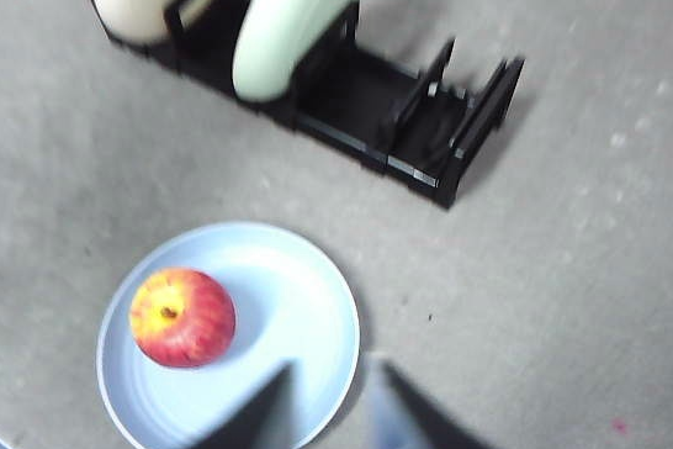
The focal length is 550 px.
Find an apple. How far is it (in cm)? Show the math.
Position in the image: (183, 315)
Endpoints: (130, 317), (234, 317)
Apparent size = 234 - 130 = 104 px
Actual size ≈ 7.2 cm
Depth = focal length * actual size / apparent size = 550 * 7.2 / 104 = 38.1 cm
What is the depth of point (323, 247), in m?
0.486
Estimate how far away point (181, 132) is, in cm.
53.9
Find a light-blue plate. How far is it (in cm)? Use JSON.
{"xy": [295, 304], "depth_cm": 46.1}
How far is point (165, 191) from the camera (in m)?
0.511
